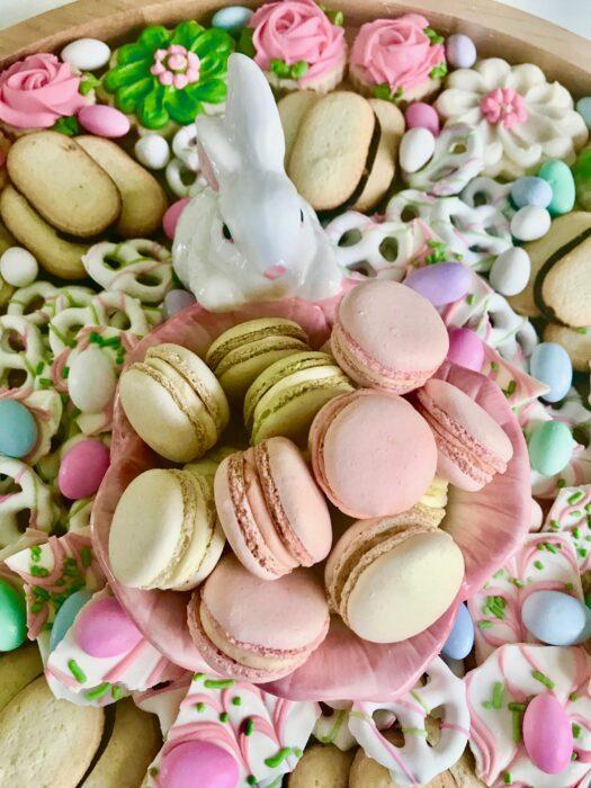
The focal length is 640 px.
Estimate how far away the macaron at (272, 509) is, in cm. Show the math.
Edge pixels: (240, 451), (289, 573)
Actual span ≈ 4.2 cm
Span in pixels = √((289 − 240)² + (573 − 451)²) = 131 px
Distance from the camera = focal length × actual span ÷ span in pixels = 640 × 4.2 ÷ 131 = 20.5 cm
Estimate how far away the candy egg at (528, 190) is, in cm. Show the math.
Edge pixels: (509, 192), (552, 192)
Actual span ≈ 2.1 cm
Span in pixels = 552 − 509 = 43 px
Distance from the camera = focal length × actual span ÷ span in pixels = 640 × 2.1 ÷ 43 = 31.3 cm
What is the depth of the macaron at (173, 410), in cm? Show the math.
Edge pixels: (133, 362), (211, 450)
Actual span ≈ 4.4 cm
Span in pixels = √((211 − 133)² + (450 − 362)²) = 118 px
Distance from the camera = focal length × actual span ÷ span in pixels = 640 × 4.4 ÷ 118 = 23.9 cm
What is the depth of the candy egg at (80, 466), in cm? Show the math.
Edge pixels: (82, 438), (82, 499)
Actual span ≈ 2.2 cm
Span in pixels = 499 − 438 = 61 px
Distance from the camera = focal length × actual span ÷ span in pixels = 640 × 2.2 ÷ 61 = 23.1 cm
